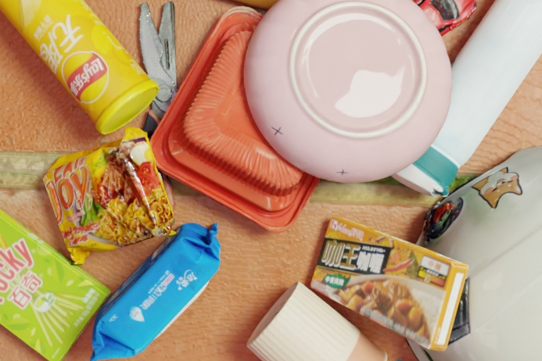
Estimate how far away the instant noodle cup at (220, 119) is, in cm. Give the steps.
Edge pixels: (261, 13), (171, 178)
True size: about 17.8 cm
Size in pixels = sqrt((261 - 171)^2 + (178 - 13)^2) = 188 px
Focal length: about 720 px
Depth = focal length * true size / size in pixels = 720 * 17.8 / 188 = 68.2 cm
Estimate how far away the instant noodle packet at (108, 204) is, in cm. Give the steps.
Edge pixels: (127, 127), (167, 235)
True size: about 11.0 cm
Size in pixels = sqrt((167 - 127)^2 + (235 - 127)^2) = 115 px
Depth = focal length * true size / size in pixels = 720 * 11.0 / 115 = 68.9 cm
